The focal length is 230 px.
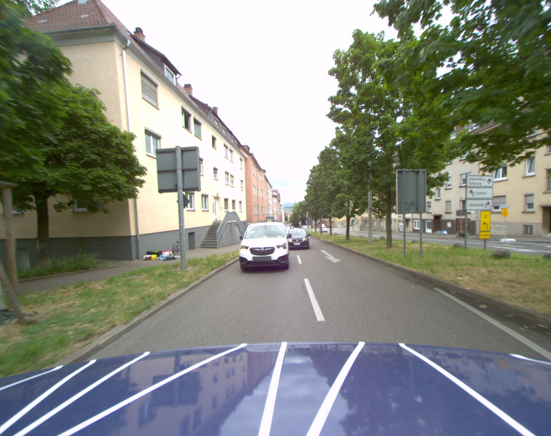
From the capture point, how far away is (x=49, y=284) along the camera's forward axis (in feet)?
23.3

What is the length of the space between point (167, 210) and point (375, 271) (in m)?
11.4

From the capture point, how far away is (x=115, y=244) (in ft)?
34.7

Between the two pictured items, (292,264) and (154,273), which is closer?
(154,273)

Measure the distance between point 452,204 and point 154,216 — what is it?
103ft

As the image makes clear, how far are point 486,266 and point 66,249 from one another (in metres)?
16.9

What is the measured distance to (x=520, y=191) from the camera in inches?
740

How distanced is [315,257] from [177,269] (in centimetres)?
644

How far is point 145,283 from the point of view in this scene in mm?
6818

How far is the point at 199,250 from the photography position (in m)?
16.5

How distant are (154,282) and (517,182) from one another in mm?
27879

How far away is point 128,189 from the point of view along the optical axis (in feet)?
25.8

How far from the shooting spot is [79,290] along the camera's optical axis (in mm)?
5973

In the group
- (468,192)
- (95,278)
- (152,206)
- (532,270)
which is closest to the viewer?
(532,270)

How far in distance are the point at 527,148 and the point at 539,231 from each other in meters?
19.9

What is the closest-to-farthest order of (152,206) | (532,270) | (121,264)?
1. (532,270)
2. (121,264)
3. (152,206)

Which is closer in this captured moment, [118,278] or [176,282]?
[176,282]

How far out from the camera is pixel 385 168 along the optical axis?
34.0 feet

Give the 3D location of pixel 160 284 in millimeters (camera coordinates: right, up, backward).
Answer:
(-3202, -1850, -6462)

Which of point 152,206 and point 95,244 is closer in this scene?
point 95,244

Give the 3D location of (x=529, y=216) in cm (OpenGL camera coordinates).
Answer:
(2110, 15, -1810)

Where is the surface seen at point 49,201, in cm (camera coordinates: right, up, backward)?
(-632, 45, -675)

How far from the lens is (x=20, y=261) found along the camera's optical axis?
11535mm
